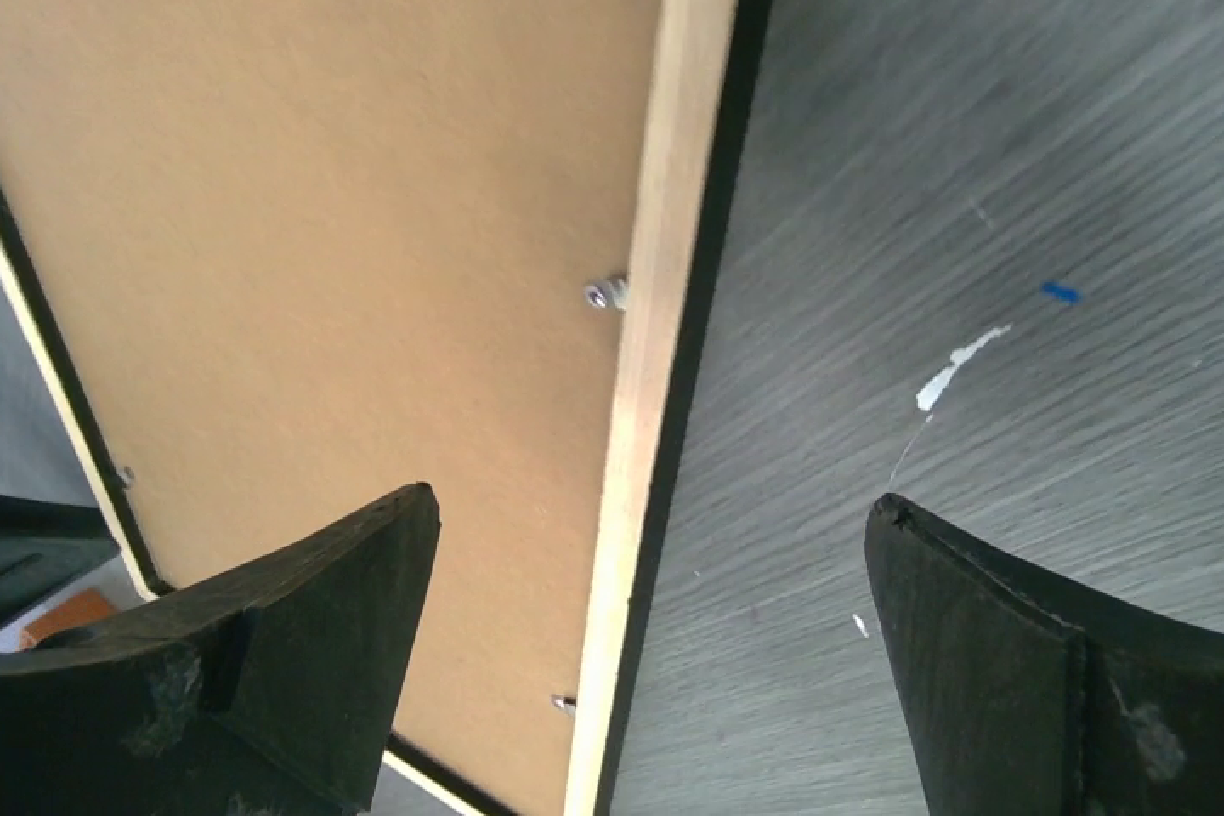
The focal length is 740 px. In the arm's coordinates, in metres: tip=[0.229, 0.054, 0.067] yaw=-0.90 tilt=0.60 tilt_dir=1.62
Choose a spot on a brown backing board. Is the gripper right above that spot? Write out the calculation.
Brown backing board: pixel (318, 182)
Going straight down, the gripper lands at: (763, 381)
Offset right in the image ≈ -0.156 m
Offset up in the image ≈ 0.035 m
Image right, in the arm's axes = (cos(yaw), sin(yaw)) = (cos(-0.90), sin(-0.90)) = (0.622, -0.783)
Image up, in the arm's axes = (-sin(yaw), cos(yaw)) = (0.783, 0.622)
Move = offset right × image right + offset up × image up = -0.156 × (0.622, -0.783) + 0.035 × (0.783, 0.622) = (-0.070, 0.144) m
Goal = tip + move = (0.229, 0.054) + (-0.070, 0.144) = (0.159, 0.198) m
Distance to move = √((-0.070)² + 0.144²) = 0.160 m
Lined up (within 0.02 m)? 0.160 ≥ 0.02, so no
